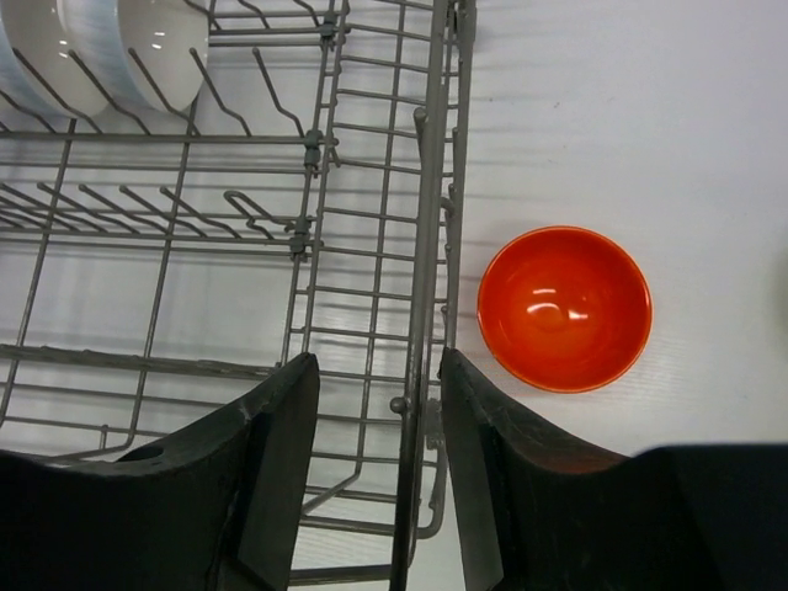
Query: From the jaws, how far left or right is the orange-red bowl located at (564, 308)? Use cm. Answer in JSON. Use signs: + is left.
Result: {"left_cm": -12.6}
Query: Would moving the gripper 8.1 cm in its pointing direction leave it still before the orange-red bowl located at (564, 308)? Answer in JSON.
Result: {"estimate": true}
